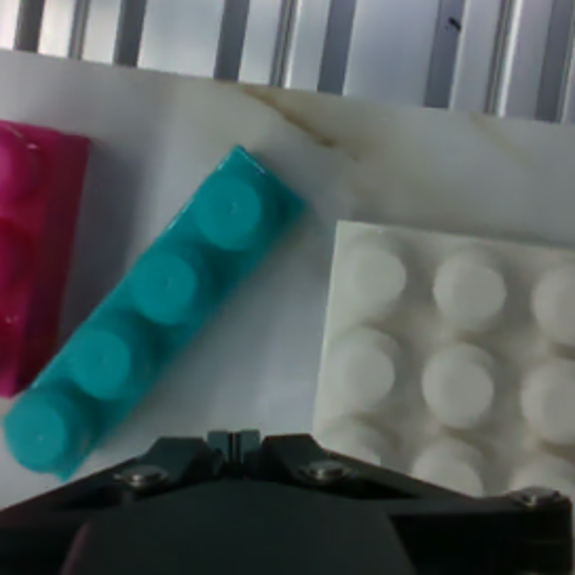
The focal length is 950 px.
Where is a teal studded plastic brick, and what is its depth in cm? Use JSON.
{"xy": [237, 216], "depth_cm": 30.1}
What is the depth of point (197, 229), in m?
0.32
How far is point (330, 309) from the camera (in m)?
0.33
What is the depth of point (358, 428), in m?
0.32
